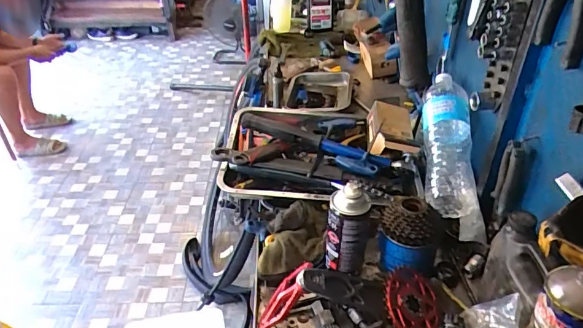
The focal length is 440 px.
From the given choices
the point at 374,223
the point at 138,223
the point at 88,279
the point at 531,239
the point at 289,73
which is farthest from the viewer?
the point at 138,223

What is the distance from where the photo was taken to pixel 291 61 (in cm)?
164.3

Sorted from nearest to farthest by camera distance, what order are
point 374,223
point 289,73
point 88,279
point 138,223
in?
point 374,223
point 289,73
point 88,279
point 138,223

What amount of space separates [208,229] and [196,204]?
0.636 ft

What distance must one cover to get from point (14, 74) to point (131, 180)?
0.86 m

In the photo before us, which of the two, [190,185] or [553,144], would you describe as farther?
[190,185]

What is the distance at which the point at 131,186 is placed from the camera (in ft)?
8.04

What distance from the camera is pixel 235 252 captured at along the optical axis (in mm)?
1624

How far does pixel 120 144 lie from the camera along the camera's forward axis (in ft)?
9.06

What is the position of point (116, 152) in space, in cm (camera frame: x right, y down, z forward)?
(-106.4, -6.9, 266.8)

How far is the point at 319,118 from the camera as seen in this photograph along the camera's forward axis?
1039mm

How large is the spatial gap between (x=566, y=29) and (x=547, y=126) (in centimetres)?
14.4

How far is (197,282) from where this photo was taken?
185.2 centimetres

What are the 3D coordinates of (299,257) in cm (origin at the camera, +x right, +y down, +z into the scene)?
(1.4, 15.8, 74.0)

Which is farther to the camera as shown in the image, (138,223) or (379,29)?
(138,223)

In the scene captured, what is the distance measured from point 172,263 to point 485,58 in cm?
160.9

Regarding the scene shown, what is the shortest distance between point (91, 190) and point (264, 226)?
75.00 inches

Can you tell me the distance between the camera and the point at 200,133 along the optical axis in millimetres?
2868

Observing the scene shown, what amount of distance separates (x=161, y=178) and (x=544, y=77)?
213.6 cm

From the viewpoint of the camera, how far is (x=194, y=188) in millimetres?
2371

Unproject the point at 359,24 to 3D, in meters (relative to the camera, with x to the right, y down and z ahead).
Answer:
(0.250, -0.515, 1.621)

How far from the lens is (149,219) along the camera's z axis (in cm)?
222.9

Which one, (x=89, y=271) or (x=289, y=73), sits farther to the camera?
(x=89, y=271)
